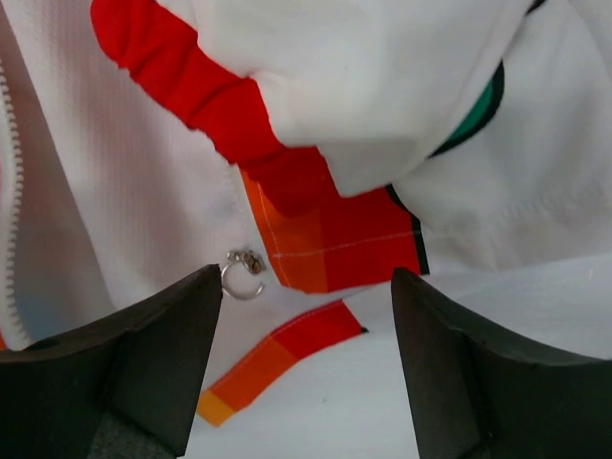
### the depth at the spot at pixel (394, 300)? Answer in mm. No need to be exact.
143

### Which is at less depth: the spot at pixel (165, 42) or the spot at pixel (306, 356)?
spot at pixel (165, 42)

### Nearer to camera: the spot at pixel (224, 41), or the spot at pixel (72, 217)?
spot at pixel (224, 41)

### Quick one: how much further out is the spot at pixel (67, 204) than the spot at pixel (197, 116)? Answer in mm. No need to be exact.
80

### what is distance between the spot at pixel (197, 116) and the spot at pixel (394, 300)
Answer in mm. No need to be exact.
91

